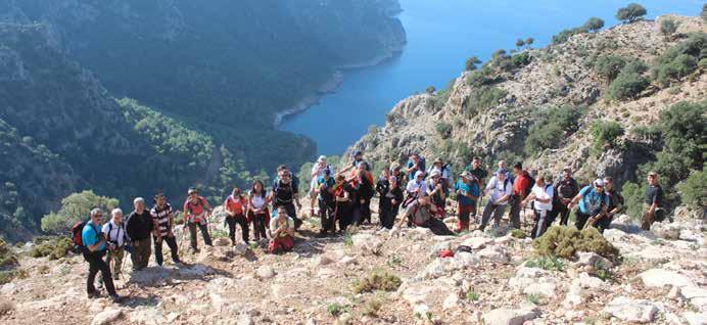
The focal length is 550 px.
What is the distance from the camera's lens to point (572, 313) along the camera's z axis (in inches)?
276

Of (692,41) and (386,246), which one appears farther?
(692,41)

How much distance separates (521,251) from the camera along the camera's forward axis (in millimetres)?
9672

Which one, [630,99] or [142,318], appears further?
[630,99]

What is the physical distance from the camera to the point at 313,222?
1366 cm

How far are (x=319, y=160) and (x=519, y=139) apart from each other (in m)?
26.7

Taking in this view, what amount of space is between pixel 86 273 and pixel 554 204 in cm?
937

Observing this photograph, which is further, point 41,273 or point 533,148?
point 533,148

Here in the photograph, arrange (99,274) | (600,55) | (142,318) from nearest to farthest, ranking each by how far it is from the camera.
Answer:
(142,318)
(99,274)
(600,55)

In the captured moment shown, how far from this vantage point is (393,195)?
39.5 ft

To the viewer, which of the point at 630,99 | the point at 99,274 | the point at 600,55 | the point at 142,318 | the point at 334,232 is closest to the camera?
the point at 142,318

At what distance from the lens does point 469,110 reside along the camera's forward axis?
44.8 metres

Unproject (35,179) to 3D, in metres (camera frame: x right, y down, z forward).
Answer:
(-38.06, 2.02, 66.25)

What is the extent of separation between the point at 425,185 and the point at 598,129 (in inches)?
801

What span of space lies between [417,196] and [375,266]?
2.29 metres

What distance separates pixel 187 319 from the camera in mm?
8266

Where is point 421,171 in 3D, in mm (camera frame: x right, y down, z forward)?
(1568, 200, 12781)

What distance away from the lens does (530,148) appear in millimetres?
34156

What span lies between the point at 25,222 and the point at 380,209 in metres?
60.4

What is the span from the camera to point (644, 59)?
38.1 meters

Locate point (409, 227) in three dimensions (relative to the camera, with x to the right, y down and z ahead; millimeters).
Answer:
(1199, 1397, 11930)

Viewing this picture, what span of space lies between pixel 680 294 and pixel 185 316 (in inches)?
270

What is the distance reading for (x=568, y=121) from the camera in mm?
33125
